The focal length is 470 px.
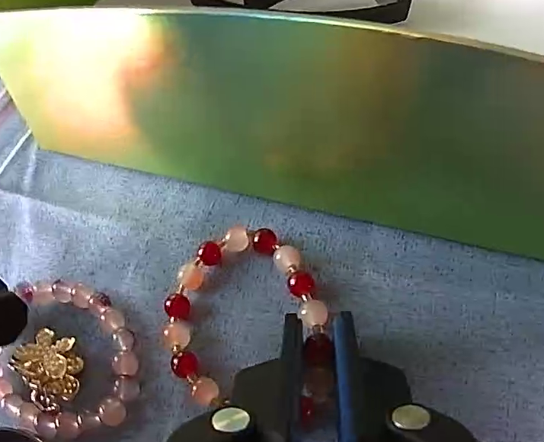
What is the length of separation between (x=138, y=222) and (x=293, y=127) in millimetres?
71

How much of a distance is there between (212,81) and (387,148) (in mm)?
51

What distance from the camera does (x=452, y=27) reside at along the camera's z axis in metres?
0.21

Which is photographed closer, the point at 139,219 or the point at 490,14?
the point at 139,219

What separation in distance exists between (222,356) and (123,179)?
0.281ft

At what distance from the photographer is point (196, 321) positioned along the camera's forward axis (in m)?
0.14

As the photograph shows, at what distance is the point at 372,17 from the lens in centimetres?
21.1

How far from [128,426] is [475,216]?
118mm

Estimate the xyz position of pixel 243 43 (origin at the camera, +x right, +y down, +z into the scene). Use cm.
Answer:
(-0.8, -4.3, 10.8)

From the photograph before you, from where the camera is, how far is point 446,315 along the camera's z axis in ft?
0.42

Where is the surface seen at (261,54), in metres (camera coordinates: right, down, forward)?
(-0.003, -0.040, 0.109)

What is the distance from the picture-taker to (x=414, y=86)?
10.0cm

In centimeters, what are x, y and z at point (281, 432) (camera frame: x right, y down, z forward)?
(0.1, 3.8, 7.9)

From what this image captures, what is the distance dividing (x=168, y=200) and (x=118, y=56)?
0.193 ft

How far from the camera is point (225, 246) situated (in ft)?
0.50

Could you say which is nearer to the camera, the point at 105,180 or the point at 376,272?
the point at 376,272

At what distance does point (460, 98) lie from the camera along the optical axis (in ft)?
0.32

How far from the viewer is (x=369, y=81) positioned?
0.340ft

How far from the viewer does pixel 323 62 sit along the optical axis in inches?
4.11

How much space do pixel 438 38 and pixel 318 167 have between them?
0.06 metres

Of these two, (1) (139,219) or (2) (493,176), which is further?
(1) (139,219)

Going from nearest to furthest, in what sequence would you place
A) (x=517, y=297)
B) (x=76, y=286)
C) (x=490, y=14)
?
(x=517, y=297)
(x=76, y=286)
(x=490, y=14)

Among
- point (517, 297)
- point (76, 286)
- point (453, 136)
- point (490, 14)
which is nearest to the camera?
point (453, 136)
